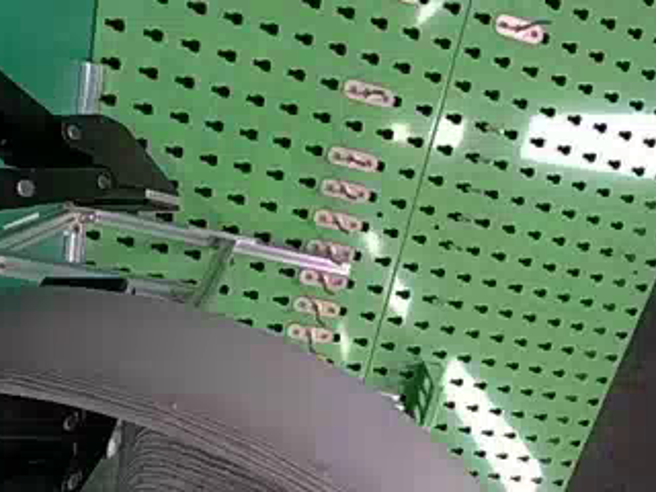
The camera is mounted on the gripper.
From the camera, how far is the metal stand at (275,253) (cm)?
about 70 cm
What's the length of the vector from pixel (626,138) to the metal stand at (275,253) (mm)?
about 629 mm
